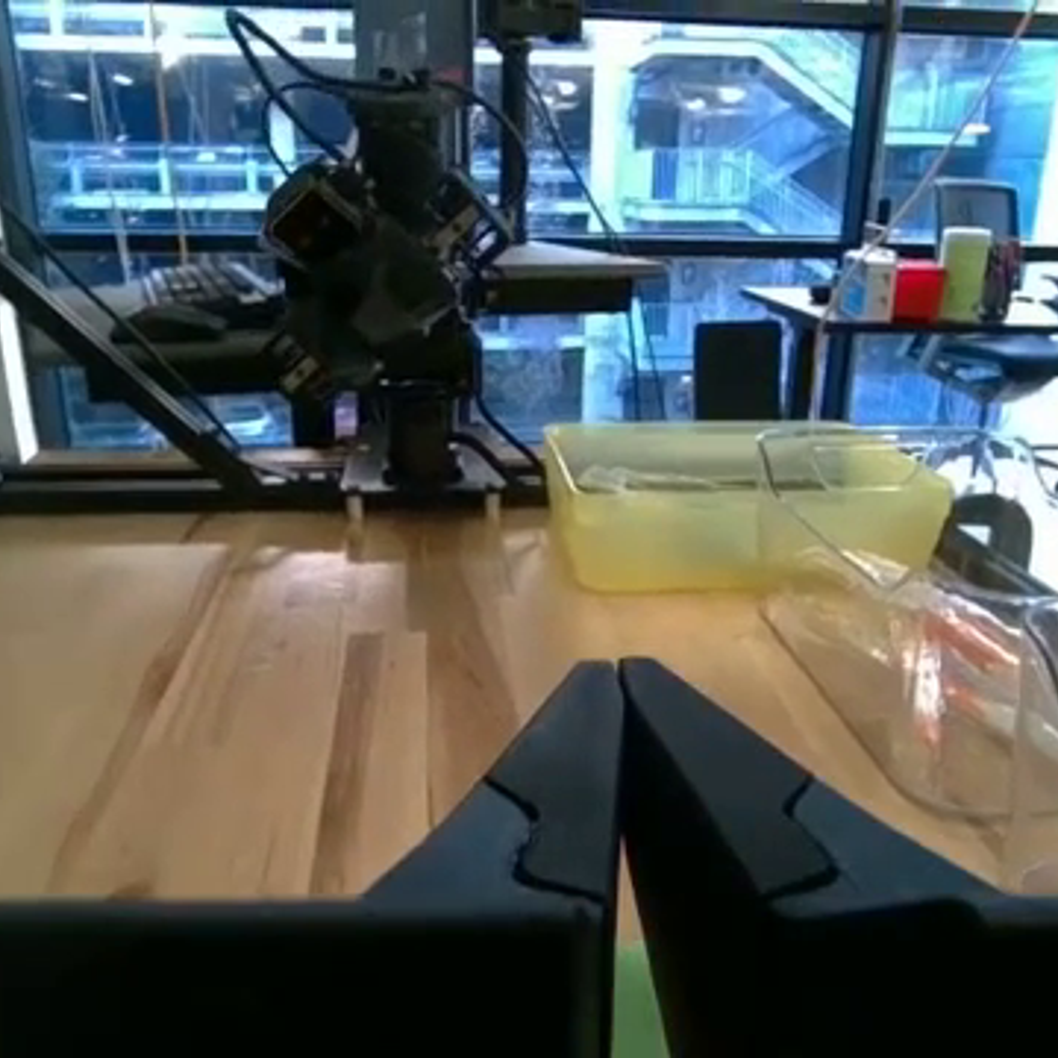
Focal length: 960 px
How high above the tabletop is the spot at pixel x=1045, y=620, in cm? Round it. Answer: 10 cm
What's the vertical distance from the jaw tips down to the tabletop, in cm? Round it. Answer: 20 cm
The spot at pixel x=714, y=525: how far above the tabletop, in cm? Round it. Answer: 4 cm
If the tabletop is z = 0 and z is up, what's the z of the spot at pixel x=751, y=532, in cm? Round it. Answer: 4 cm
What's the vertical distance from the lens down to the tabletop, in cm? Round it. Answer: 25 cm
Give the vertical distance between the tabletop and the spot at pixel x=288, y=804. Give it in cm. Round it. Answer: 0 cm
